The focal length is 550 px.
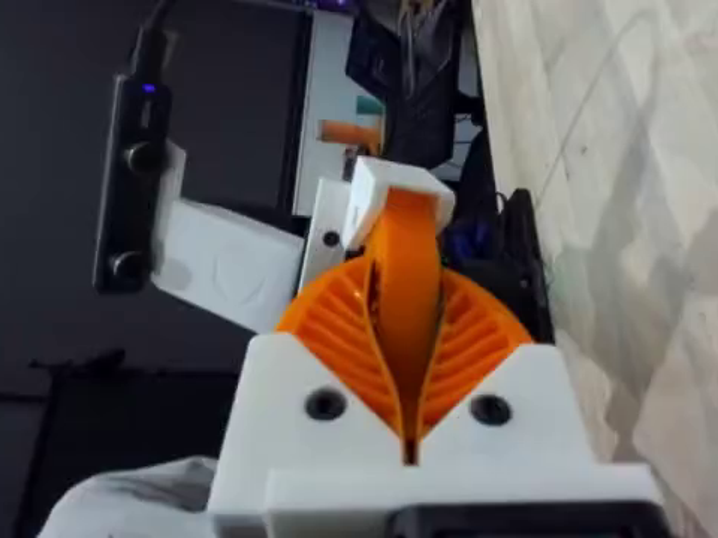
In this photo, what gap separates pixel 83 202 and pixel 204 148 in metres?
0.69

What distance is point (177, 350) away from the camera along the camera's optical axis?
219.0 cm

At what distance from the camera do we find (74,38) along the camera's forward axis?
2685 mm

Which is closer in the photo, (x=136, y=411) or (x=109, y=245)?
(x=109, y=245)

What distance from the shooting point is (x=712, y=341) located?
0.834 ft

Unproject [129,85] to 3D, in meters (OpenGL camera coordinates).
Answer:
(-0.122, 0.098, -0.298)

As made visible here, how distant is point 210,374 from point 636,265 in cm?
185.7

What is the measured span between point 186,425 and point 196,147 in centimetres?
152.8

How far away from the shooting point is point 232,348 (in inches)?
87.59

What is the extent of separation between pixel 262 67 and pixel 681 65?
9.957 ft

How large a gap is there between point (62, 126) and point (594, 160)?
8.660ft

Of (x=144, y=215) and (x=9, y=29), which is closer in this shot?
(x=144, y=215)

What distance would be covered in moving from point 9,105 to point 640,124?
9.262ft

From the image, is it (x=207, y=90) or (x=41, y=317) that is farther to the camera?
(x=207, y=90)

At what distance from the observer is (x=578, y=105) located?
0.41m

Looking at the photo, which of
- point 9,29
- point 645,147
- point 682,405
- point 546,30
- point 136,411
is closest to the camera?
point 682,405

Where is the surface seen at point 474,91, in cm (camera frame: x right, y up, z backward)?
(21.2, 32.5, -98.5)

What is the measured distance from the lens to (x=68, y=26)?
2704mm

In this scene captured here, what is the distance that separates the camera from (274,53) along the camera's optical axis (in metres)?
3.12

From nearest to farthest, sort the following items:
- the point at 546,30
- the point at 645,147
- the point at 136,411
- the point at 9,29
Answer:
the point at 645,147, the point at 546,30, the point at 136,411, the point at 9,29

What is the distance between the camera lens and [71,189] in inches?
94.00

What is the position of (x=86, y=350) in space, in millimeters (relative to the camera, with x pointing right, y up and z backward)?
(-1026, -307, -2138)

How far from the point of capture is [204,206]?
0.34 metres
